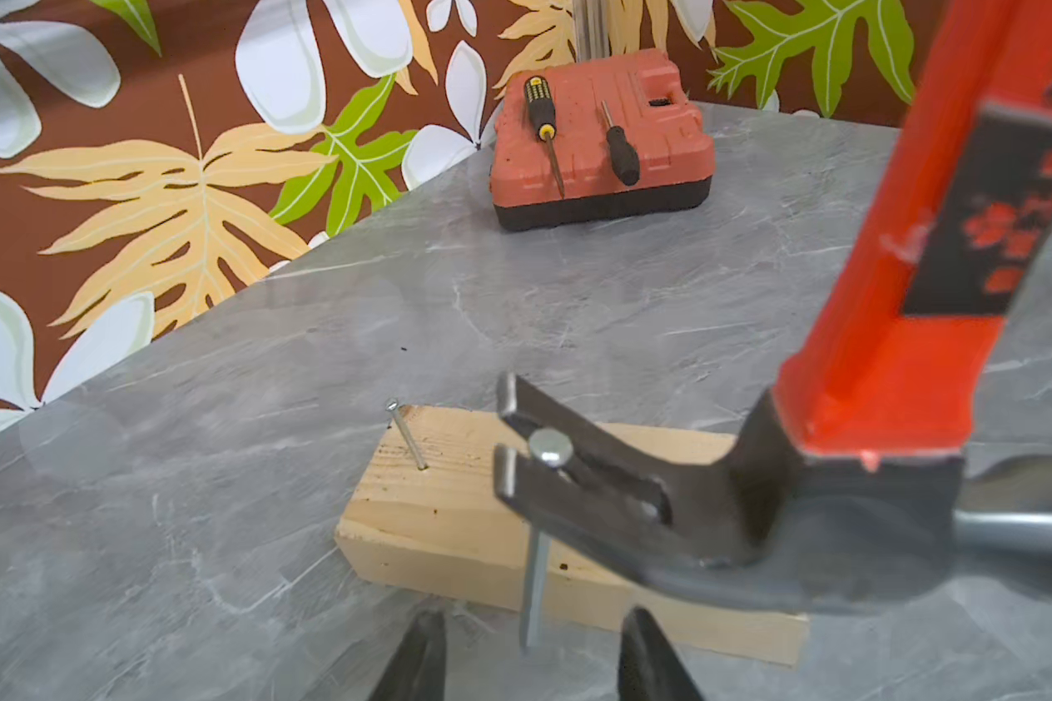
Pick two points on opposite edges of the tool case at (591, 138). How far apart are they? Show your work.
True span ≈ 18.1 cm
Opposite edges: (496, 151), (701, 125)
Span in the image = √((701 - 496)² + (151 - 125)²) = 207 px
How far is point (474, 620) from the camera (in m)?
0.26
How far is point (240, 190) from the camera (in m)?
0.52
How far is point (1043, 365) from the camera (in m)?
0.31
